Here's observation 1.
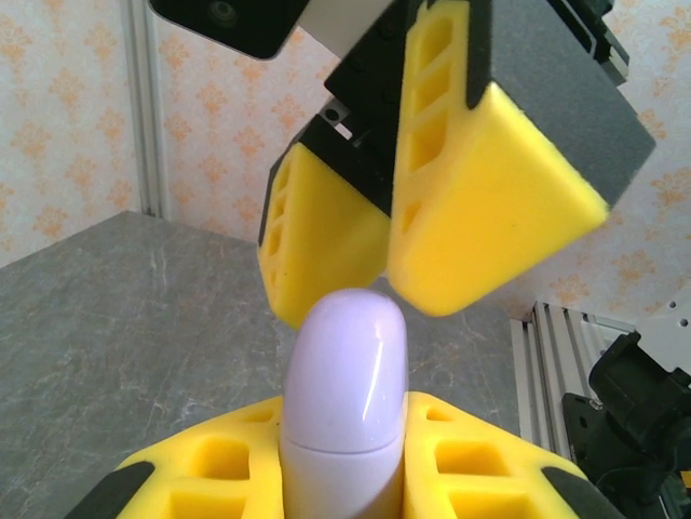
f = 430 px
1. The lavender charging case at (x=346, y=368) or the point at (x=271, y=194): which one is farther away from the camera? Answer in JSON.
{"answer": "point at (x=271, y=194)"}
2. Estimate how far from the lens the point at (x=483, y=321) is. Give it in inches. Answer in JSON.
{"answer_in": 25}
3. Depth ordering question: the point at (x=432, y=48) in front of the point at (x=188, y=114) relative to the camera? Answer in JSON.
{"answer": true}
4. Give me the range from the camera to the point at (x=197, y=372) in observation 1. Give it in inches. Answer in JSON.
{"answer_in": 18}
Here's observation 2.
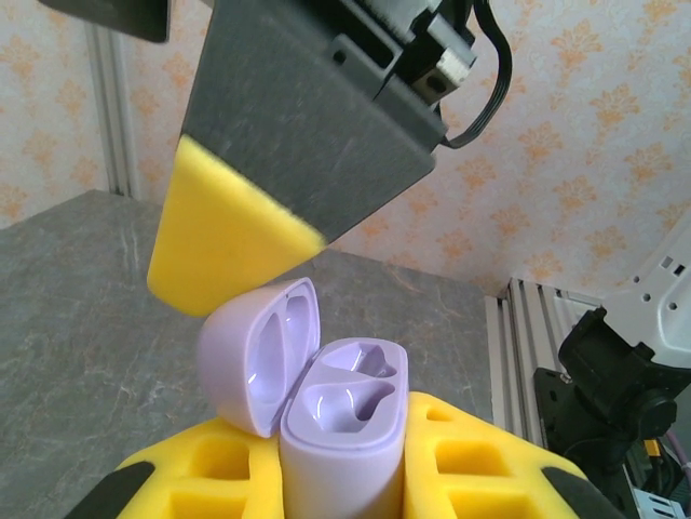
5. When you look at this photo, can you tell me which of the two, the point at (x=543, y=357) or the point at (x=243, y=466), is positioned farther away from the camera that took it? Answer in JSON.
{"answer": "point at (x=543, y=357)"}
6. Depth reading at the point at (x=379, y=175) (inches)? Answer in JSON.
{"answer_in": 4}
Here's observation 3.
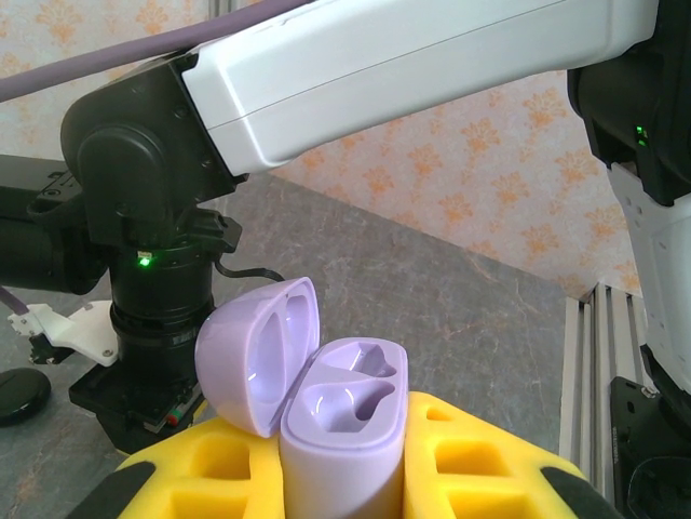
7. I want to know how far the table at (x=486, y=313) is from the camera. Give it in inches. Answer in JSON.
{"answer_in": 22}
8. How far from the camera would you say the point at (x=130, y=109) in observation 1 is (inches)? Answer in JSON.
{"answer_in": 29}
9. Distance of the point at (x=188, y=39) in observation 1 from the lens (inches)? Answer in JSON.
{"answer_in": 27}
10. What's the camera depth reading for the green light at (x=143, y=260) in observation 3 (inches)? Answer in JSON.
{"answer_in": 9}
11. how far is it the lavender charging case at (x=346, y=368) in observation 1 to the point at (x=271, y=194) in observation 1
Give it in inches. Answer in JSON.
{"answer_in": 4}
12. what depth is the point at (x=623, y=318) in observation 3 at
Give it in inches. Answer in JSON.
{"answer_in": 23}
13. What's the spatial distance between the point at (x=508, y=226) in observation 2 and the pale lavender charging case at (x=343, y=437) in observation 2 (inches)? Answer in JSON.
{"answer_in": 26}
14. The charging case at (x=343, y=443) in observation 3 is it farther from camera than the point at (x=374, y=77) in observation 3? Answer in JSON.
{"answer": false}
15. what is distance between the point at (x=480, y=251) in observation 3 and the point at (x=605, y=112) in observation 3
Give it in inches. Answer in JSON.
{"answer_in": 21}
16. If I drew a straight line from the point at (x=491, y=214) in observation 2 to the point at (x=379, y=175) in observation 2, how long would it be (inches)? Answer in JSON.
{"answer_in": 24}
